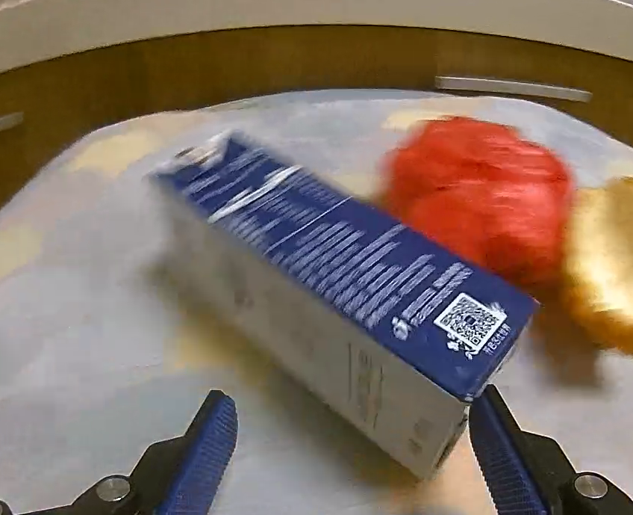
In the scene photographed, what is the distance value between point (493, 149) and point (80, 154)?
23.1 centimetres

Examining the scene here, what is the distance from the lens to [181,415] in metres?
0.15

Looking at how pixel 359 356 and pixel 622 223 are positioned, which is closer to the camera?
pixel 359 356

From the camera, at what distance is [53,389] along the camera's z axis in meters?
0.15

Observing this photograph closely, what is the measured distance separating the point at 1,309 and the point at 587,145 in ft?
1.20

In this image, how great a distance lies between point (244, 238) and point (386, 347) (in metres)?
0.05

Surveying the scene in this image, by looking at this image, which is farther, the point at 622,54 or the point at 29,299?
the point at 622,54

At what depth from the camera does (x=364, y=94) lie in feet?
1.02

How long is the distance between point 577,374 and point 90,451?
18.7 cm

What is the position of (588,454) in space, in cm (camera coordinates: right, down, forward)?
(9.8, 7.1, 13.5)

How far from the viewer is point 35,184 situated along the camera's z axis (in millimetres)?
238

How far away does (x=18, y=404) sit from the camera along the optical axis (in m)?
0.15

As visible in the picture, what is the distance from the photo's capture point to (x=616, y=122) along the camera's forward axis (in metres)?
0.36

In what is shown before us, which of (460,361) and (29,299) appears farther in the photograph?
(29,299)

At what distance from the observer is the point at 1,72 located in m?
0.28

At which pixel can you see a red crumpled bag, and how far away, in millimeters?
[481,207], 167 millimeters

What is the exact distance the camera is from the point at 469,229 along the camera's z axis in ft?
0.55

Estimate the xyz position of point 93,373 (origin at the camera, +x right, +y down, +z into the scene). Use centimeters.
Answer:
(-8.7, 4.3, 16.0)

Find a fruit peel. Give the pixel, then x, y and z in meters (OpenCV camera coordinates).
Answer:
[623, 267], at (0.140, 0.003, 0.177)
